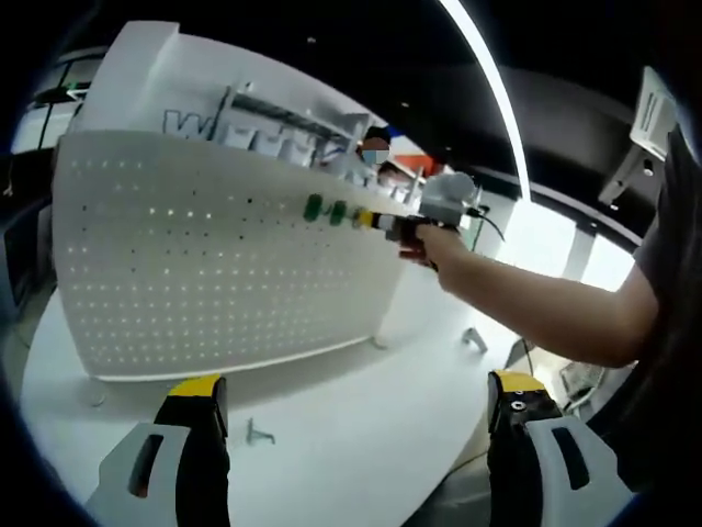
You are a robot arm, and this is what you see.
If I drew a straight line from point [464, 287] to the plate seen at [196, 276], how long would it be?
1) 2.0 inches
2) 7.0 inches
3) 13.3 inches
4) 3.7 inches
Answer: 3
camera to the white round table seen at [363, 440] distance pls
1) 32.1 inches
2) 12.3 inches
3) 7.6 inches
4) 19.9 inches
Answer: 2
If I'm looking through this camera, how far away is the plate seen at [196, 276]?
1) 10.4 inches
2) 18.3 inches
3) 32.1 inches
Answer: 1
